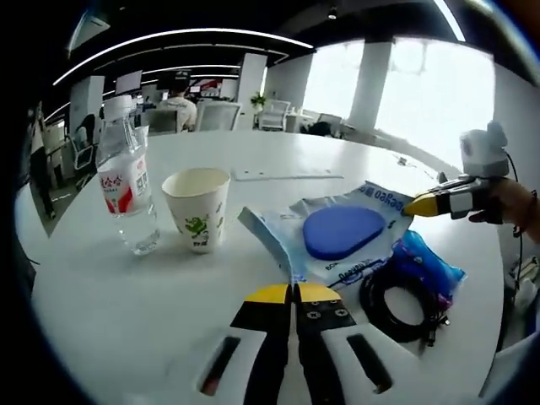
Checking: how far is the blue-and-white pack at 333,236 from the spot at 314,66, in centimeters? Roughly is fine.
Somewhere around 475 centimeters.
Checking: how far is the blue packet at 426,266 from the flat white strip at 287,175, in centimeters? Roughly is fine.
Somewhere around 34 centimeters.
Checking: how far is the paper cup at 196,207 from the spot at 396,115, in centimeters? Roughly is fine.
Somewhere around 286 centimeters.
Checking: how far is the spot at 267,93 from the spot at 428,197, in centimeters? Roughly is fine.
Somewhere around 656 centimeters.
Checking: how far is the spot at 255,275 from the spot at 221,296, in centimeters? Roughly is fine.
Somewhere around 4 centimeters.
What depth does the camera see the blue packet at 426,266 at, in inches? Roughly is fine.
Estimated at 7 inches.
